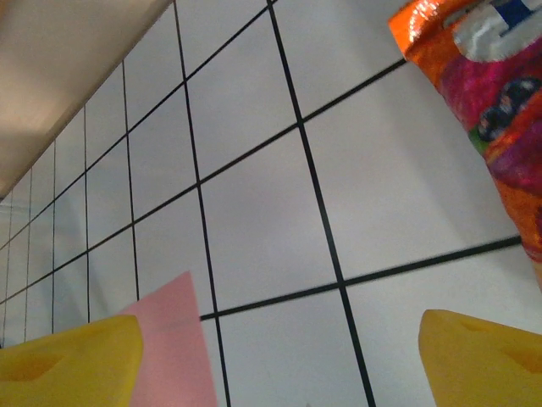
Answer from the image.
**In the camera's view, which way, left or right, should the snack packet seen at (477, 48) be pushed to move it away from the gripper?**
Right

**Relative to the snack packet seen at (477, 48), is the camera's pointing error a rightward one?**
No

